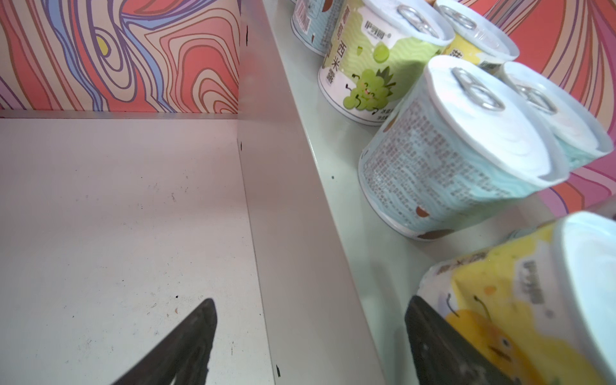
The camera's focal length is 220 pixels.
Q: Now determine: the surface at column 457, row 91 or the surface at column 246, row 272, which is farther from the camera?
A: surface at column 246, row 272
Q: Compute the depth difference, the surface at column 144, row 206 minus the surface at column 527, row 147. Report lengths in cm.
A: 32.1
Q: depth from camera for the surface at column 192, row 256
Report lengths in cm.
A: 40.0
Q: Please report how much more distance separates the camera from the surface at column 169, row 74 than from the surface at column 176, row 250. Report lengths in cm.
A: 9.3
